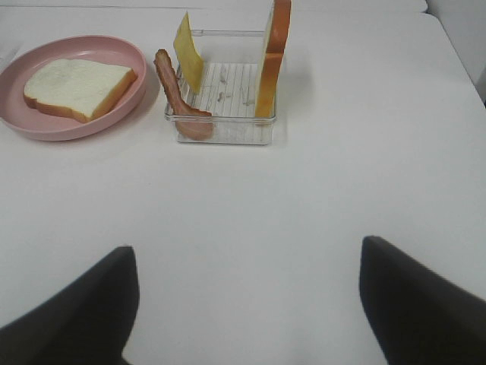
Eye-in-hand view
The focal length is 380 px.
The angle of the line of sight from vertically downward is 38 deg.
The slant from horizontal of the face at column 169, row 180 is 0 deg.
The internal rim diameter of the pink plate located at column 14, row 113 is 7.7 inches.
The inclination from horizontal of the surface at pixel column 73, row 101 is 2 deg.
